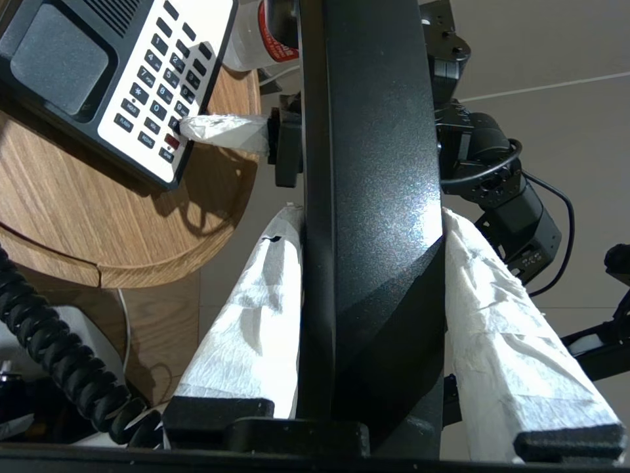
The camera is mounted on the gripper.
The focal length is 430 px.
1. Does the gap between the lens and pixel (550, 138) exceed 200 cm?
No
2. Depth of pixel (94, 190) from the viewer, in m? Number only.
0.33
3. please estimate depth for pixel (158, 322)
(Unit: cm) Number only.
121
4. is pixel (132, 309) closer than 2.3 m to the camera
Yes
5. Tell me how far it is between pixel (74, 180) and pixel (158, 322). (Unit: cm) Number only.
97
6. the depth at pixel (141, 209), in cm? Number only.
38
